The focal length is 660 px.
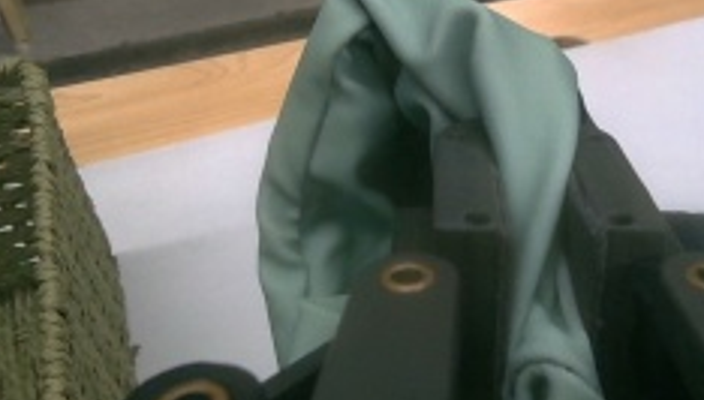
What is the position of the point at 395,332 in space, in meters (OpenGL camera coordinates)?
(0.004, -0.013, -0.064)

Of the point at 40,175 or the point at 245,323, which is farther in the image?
the point at 245,323

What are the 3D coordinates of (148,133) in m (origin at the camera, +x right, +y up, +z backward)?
(-0.123, 0.042, -0.425)

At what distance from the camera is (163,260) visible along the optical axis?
0.34 meters

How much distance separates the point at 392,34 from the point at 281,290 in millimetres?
50

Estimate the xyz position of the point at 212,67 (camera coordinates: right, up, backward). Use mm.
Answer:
(-95, 93, -467)

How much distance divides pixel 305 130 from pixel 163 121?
1.096ft

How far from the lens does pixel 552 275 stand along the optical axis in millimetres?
87

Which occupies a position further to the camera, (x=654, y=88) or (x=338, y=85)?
(x=654, y=88)

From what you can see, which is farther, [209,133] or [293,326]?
[209,133]

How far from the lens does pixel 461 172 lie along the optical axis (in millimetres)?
88

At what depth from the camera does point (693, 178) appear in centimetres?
37.4

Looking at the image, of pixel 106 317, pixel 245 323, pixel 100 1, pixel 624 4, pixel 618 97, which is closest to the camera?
pixel 106 317

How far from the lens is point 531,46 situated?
0.333 ft

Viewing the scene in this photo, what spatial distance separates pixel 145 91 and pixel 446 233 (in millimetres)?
408

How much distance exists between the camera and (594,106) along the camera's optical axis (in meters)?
0.42

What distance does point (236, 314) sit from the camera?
0.32 metres

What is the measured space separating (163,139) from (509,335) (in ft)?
1.21

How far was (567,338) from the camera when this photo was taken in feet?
0.27

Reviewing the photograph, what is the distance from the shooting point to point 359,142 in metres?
0.12

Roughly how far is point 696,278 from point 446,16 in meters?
0.06

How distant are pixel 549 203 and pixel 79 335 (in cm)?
16.6

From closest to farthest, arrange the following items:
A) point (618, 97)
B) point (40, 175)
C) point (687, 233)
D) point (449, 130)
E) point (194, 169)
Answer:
point (687, 233)
point (449, 130)
point (40, 175)
point (194, 169)
point (618, 97)
